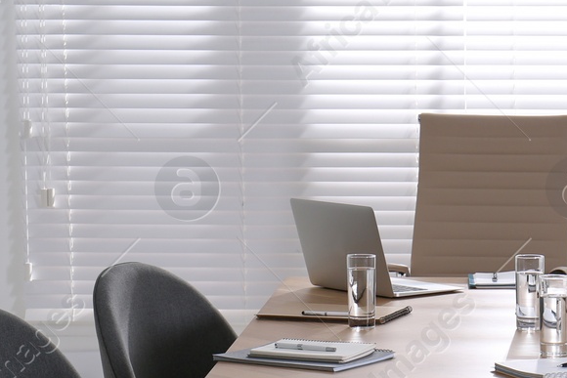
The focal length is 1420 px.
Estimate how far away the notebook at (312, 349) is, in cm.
297.1
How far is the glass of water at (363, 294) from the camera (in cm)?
337.5
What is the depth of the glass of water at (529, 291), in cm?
335.7
